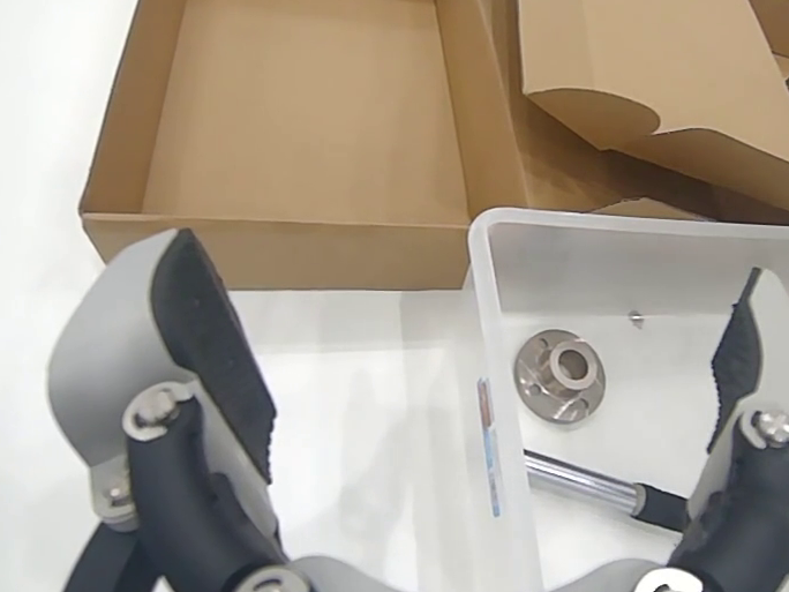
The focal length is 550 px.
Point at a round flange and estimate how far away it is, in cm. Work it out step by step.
Position in the image: (557, 369)
Opposite edges: (537, 333), (581, 420)
Apparent size = √((581 - 537)² + (420 - 333)²) = 97 px
Real size ≈ 5.6 cm
Depth = focal length · real size / apparent size = 550 · 5.6 / 97 = 31.8 cm
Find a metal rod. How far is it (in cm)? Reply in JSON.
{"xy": [568, 479], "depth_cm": 29.7}
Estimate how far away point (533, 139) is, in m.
0.343
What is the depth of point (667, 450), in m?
0.333
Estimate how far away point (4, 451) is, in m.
0.253
